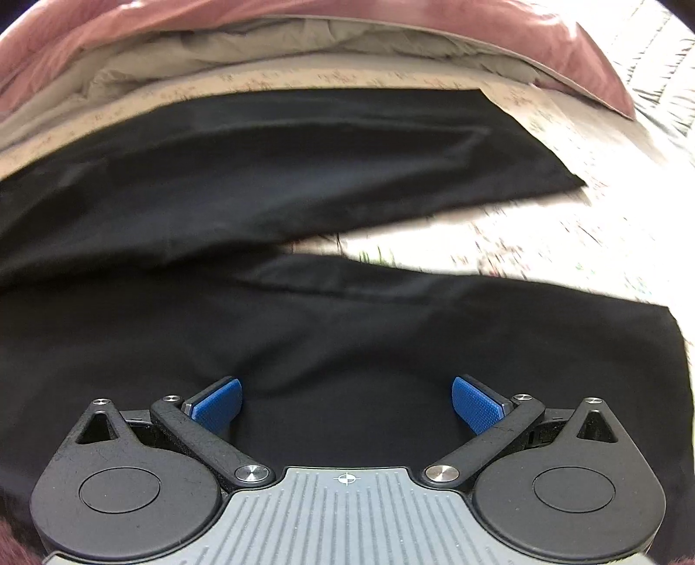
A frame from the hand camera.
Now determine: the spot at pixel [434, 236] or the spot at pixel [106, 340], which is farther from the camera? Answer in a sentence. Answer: Of the spot at pixel [434, 236] and the spot at pixel [106, 340], the more distant from the viewpoint is the spot at pixel [434, 236].
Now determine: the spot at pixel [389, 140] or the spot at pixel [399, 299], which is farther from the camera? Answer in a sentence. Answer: Of the spot at pixel [389, 140] and the spot at pixel [399, 299], the more distant from the viewpoint is the spot at pixel [389, 140].
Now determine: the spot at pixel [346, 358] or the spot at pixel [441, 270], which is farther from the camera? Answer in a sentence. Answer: Of the spot at pixel [346, 358] and the spot at pixel [441, 270], the more distant from the viewpoint is the spot at pixel [441, 270].
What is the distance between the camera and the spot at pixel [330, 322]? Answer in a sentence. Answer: Looking through the camera, the spot at pixel [330, 322] is about 155 mm away.
